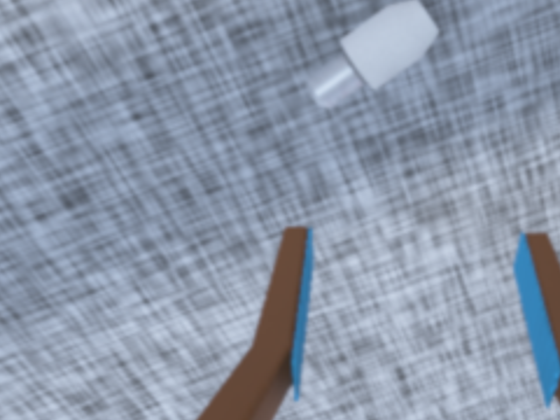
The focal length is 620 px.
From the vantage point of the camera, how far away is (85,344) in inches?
8.50

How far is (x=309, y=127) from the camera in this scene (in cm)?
17.4

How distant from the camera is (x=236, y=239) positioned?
0.195 m

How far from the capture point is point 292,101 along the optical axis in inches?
6.66

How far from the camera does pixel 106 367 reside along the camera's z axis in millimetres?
222

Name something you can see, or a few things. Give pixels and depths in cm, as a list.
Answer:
- plug (374, 52): 14.6 cm

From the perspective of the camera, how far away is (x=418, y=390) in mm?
239
